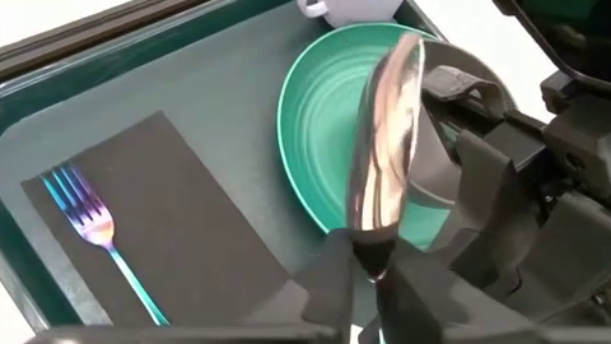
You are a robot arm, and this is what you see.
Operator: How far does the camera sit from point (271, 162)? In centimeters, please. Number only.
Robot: 36.3
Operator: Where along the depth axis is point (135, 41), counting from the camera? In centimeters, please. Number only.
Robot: 35.3
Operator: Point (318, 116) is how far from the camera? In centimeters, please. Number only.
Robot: 37.5
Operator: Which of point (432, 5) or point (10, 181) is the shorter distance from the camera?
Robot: point (10, 181)
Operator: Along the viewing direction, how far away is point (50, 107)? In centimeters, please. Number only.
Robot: 33.7
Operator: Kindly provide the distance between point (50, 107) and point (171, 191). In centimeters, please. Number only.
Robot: 11.8
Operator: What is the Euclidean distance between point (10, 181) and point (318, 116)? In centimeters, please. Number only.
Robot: 24.2
